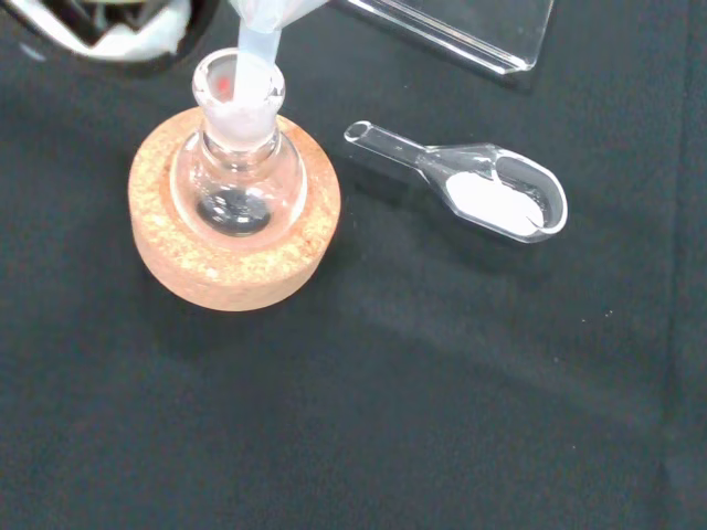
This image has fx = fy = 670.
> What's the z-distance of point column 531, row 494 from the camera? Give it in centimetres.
around 26.7 centimetres
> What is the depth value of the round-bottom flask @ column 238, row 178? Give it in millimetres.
around 237 millimetres
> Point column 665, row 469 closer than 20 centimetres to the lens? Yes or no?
no
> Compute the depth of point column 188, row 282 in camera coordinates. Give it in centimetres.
around 24.5 centimetres
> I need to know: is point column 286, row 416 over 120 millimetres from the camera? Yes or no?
yes
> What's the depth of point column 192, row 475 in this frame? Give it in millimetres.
around 238 millimetres
